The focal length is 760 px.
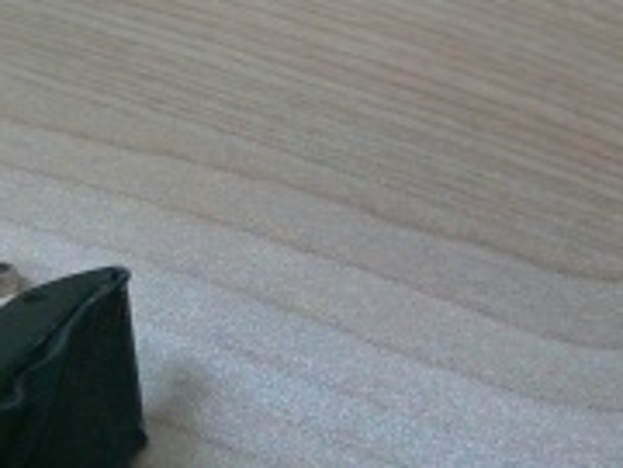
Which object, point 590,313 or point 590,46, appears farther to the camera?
point 590,46

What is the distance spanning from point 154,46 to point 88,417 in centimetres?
7.4

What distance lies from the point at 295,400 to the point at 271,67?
2.21 inches

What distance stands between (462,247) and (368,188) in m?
0.017

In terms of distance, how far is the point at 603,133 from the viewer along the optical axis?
0.368 ft

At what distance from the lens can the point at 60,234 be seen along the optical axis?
11.7 centimetres

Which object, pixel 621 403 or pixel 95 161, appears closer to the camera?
pixel 621 403

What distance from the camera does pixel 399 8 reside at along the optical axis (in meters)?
0.129

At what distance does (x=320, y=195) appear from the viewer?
0.113m

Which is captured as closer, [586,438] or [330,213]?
[586,438]

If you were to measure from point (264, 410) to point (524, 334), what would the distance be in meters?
0.036

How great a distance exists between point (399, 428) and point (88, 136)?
67 mm

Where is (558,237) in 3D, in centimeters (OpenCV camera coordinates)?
(3.6, 0.0, 10.5)

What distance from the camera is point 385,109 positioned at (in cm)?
11.9

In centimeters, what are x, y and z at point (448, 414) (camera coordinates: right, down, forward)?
(1.8, 2.3, 9.5)

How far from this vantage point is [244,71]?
0.127 meters

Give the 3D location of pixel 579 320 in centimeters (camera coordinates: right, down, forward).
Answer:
(3.7, 1.2, 9.9)

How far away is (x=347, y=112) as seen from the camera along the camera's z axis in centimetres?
12.0

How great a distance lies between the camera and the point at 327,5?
0.132m

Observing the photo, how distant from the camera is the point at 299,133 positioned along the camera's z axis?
11.9cm

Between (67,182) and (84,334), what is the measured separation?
0.051 m
